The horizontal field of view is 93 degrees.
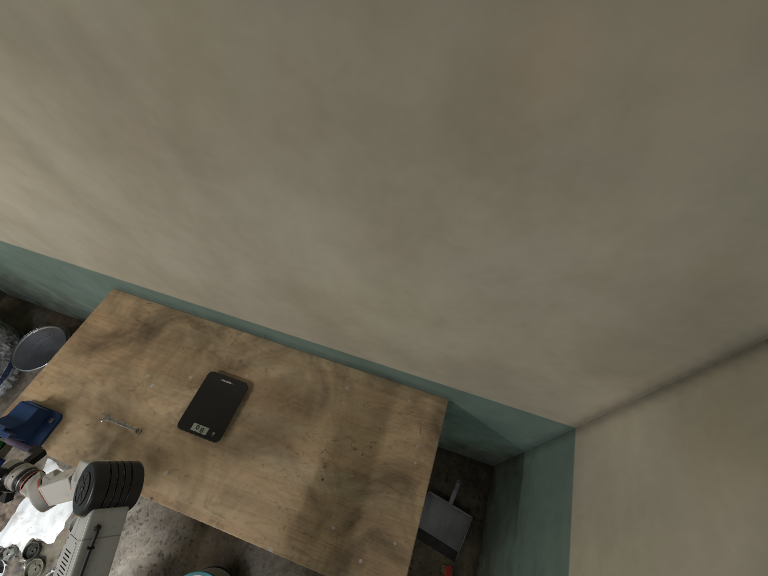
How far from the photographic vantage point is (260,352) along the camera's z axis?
143.8 cm

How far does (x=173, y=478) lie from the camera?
1.198 metres

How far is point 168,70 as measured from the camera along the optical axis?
550 millimetres

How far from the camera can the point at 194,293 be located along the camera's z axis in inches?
51.74

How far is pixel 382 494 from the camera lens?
1.181 m

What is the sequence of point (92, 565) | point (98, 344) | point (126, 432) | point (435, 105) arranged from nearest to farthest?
point (435, 105) → point (92, 565) → point (126, 432) → point (98, 344)

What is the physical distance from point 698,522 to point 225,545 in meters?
1.994

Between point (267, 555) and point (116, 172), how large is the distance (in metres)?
1.860

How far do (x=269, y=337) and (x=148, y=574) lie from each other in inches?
55.05

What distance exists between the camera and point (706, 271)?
53.2cm

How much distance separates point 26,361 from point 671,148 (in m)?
3.032

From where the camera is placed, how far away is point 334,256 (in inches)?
32.24

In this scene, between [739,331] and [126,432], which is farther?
[126,432]

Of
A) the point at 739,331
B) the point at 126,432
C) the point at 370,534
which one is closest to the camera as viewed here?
the point at 739,331

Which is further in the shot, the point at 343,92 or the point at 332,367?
the point at 332,367

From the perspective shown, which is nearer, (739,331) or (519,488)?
(739,331)

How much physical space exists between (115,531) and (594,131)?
3.664 feet

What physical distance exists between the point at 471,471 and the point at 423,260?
5.648 feet

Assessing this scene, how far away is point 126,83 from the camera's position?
59.9cm

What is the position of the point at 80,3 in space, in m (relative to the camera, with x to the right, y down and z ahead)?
(-0.421, -0.395, 0.506)

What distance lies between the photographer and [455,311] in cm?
84.3

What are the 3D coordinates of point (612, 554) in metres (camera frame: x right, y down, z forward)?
(0.519, 0.605, 0.827)

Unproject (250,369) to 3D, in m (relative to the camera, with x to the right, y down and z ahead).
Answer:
(-0.513, 0.313, 1.400)
